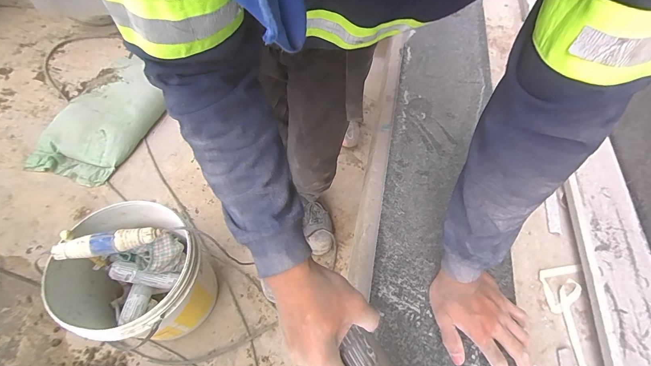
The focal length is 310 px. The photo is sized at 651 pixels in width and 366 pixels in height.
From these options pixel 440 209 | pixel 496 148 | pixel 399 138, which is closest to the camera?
pixel 496 148

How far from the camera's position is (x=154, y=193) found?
1.184 metres

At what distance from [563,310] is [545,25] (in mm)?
447

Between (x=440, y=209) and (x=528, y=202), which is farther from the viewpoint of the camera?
(x=440, y=209)

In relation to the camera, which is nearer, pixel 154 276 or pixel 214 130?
pixel 214 130

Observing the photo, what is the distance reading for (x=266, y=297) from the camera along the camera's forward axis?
0.958 m

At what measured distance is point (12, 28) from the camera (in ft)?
5.481

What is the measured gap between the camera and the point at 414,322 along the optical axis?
433 mm

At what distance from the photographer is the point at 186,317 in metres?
0.816

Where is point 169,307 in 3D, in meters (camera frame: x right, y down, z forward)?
(-0.332, 0.266, 0.662)

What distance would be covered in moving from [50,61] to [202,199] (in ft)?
3.956

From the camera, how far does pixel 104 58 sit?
5.004 feet

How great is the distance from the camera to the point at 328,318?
29.1 centimetres

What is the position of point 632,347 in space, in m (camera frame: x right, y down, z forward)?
(0.411, 0.220, 0.416)

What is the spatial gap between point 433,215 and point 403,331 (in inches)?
7.62

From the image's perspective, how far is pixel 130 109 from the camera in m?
1.266

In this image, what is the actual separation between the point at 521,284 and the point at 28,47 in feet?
7.749

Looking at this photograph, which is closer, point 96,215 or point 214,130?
point 214,130

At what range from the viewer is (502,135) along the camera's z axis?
298 mm

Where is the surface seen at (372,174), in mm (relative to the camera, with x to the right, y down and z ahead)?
(93, -17, 612)

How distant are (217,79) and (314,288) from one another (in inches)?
8.20

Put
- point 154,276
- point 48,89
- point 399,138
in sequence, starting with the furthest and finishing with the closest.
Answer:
1. point 48,89
2. point 154,276
3. point 399,138

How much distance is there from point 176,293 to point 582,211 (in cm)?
79.3
